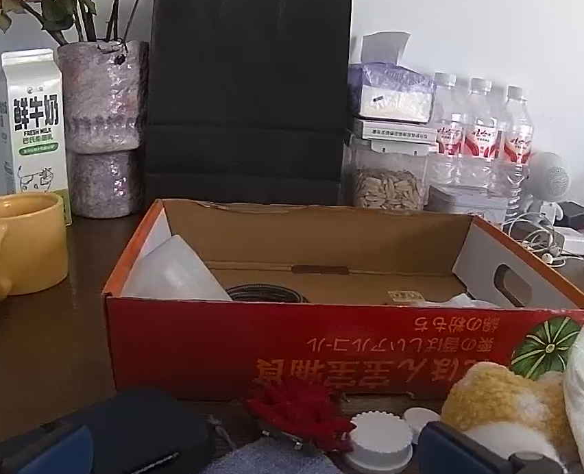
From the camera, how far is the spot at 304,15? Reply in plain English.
Seen from the camera, the spot at 304,15 lies at a depth of 60.5 cm.
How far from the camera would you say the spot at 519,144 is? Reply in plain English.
From the viewpoint of this photo, the spot at 519,144 is 73.8 cm away.
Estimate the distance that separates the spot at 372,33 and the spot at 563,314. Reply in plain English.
The distance of the spot at 372,33 from the spot at 563,314 is about 54.6 cm.
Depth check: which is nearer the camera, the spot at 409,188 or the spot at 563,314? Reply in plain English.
Comparing how far the spot at 409,188 and the spot at 563,314 are from the camera, the nearer is the spot at 563,314.
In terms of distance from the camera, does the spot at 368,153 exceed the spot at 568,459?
yep
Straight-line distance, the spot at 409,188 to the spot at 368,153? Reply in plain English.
Measured point to point, the spot at 409,188 and the spot at 368,153 are 7.5 cm apart.
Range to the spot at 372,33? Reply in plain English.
The camera's distance to the spot at 372,33 comes out to 71.8 cm.
